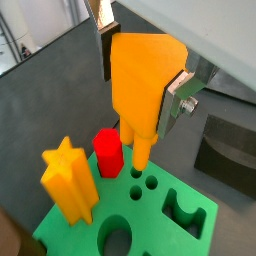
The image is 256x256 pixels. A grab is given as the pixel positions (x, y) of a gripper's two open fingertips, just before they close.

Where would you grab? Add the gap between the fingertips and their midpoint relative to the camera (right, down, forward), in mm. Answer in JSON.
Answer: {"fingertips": [[41, 197], [92, 156]], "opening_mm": 76, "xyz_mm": [-77, 48, 214]}

